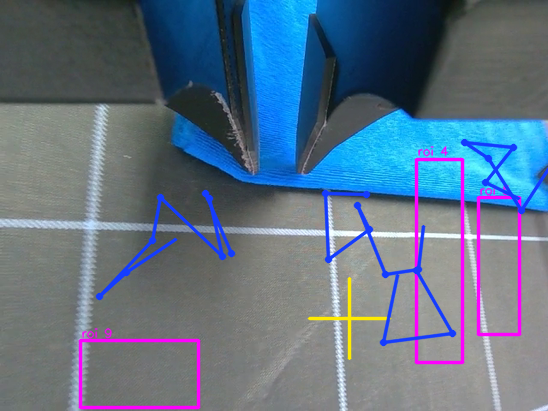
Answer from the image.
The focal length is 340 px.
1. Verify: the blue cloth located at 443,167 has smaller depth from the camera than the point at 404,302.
No
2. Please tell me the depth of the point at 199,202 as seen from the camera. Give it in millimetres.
Somewhere near 140 mm.
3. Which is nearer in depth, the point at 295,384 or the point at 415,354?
The point at 295,384.
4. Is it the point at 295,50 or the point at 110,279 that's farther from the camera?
The point at 295,50 is further.
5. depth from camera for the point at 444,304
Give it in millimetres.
It's 191 mm away.
